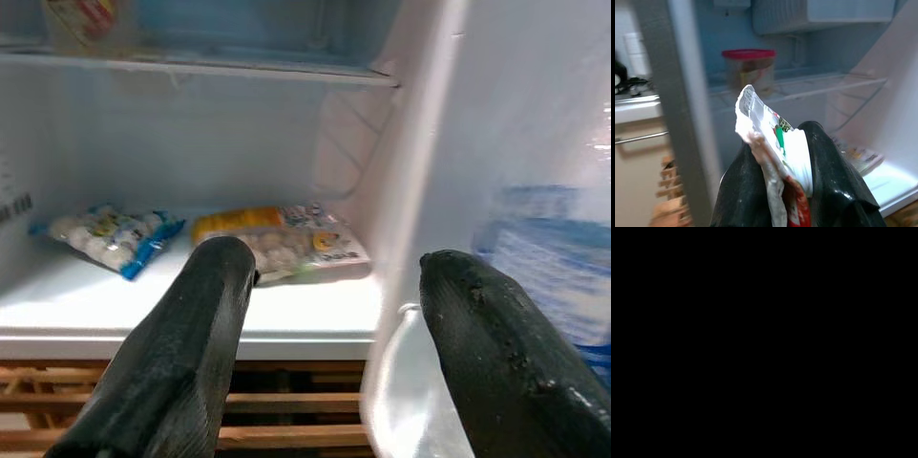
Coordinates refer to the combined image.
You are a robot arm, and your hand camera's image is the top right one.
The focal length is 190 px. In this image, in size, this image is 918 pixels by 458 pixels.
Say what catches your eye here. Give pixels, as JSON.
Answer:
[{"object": "crumpled snack packet", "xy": [773, 142]}]

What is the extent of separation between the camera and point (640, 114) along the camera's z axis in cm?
50.2

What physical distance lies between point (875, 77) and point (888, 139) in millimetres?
132

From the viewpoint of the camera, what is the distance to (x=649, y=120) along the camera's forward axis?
20.38 inches

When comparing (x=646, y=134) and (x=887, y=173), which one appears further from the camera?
(x=646, y=134)

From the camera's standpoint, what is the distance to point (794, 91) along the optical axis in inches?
13.40

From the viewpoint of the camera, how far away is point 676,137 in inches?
6.20

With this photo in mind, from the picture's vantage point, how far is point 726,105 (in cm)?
26.8

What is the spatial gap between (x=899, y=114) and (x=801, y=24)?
0.26 meters

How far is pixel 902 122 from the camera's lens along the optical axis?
370mm

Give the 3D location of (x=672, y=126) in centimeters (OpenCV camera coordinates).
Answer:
(-7.7, 1.0, 15.4)

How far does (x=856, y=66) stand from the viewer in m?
0.43

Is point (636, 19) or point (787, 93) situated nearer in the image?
point (636, 19)

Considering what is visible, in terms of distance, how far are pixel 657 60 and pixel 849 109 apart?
43.8 cm

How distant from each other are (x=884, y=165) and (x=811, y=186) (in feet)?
1.41

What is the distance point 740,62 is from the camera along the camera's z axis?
0.883 ft

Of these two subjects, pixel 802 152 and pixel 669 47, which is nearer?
pixel 802 152

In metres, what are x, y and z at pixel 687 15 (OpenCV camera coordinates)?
(-0.059, -0.072, 0.140)
